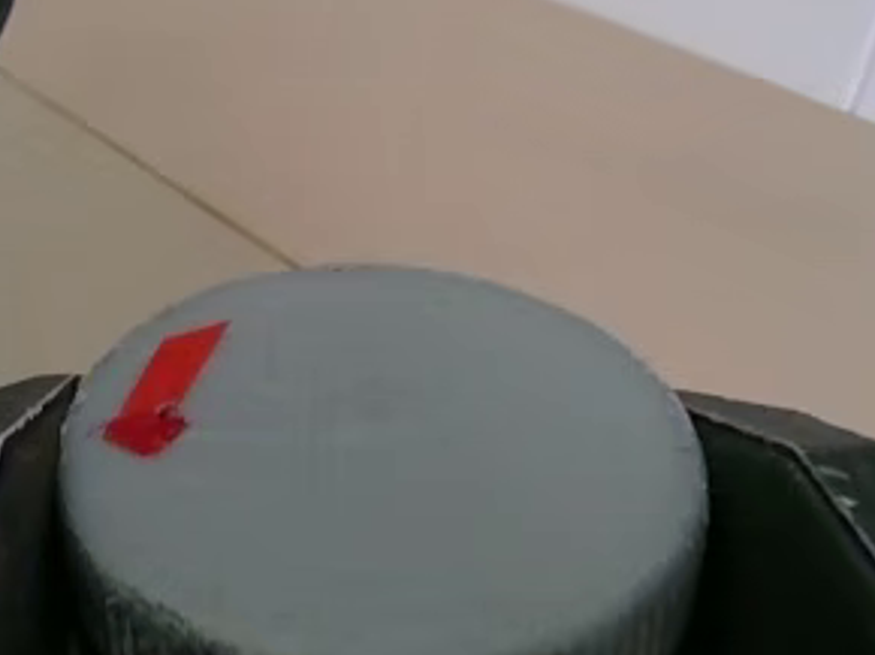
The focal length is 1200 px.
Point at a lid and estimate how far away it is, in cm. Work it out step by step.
Pixel: (384, 508)
Edges: (64, 522), (704, 522)
Size in pixels = 704 - 64 = 640 px
True size: about 4.3 cm
Distance from the camera = focal length * true size / size in pixels = 1200 * 4.3 / 640 = 8.1 cm
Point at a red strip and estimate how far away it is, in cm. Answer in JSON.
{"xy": [149, 424], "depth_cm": 8.8}
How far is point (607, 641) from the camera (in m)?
0.073
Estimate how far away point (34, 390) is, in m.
0.098
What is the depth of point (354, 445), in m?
0.086
